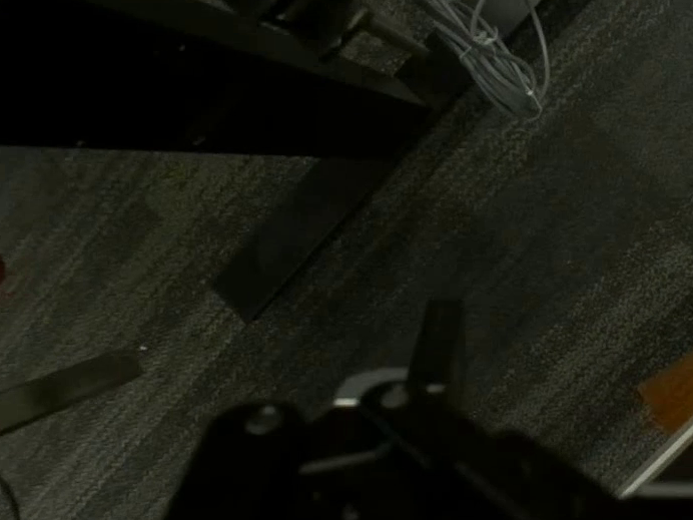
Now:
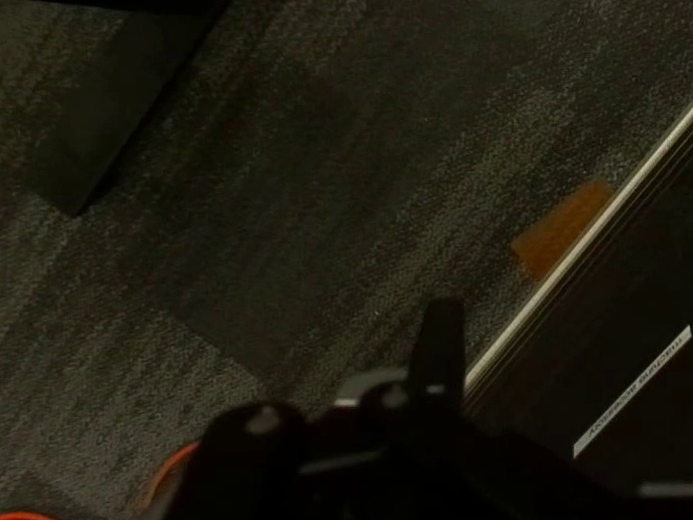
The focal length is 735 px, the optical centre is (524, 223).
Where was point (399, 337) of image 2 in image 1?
hidden
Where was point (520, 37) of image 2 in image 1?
[664, 195]
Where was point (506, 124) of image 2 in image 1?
[643, 273]
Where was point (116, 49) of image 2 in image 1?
[310, 179]
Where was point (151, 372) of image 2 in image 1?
hidden
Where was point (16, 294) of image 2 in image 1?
[178, 383]
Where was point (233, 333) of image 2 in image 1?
hidden
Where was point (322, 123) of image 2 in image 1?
[474, 257]
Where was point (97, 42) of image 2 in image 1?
[288, 169]
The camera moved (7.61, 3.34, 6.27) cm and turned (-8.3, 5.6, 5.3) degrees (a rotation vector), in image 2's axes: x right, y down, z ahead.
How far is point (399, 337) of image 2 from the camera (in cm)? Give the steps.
In image 1: hidden, so can't triangulate
Depth by eye ≈ 89.2 cm
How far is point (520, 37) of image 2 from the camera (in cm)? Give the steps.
In image 1: (664, 195)
Lens distortion: small
With the camera's turn undone = (664, 195) rotated by (8.3, -5.6, -5.3) degrees = (584, 79)
Disparity in x = 584 - 520 = 64 px
Pixels from centre = 584 - 524 = 60 px
Depth = (focal length · move right - pixels from centre · move ahead) / disparity = (735 · 7.61 - 60 · 6.27) / 64 = (5593.35 - 376.2) / 64 = 5217.15 / 64 = 81.5 cm
